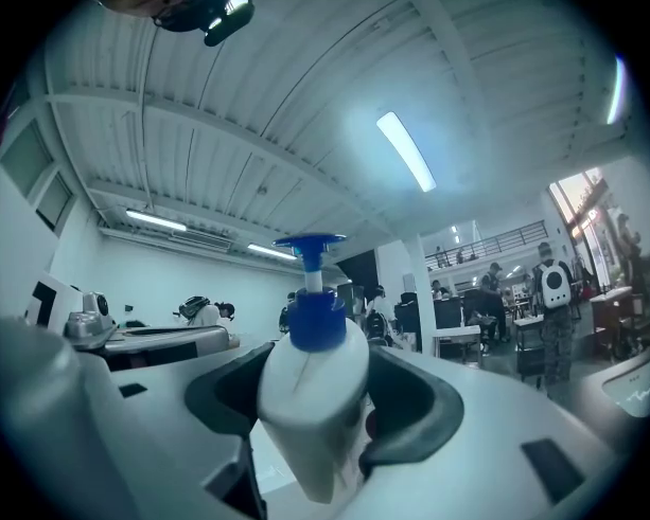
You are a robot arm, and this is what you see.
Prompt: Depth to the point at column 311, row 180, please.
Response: 183.5 cm

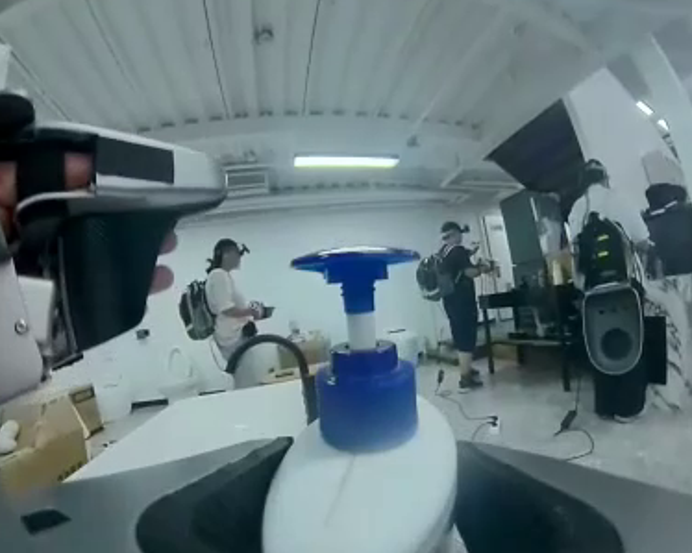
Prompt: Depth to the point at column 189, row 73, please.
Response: 183.7 cm

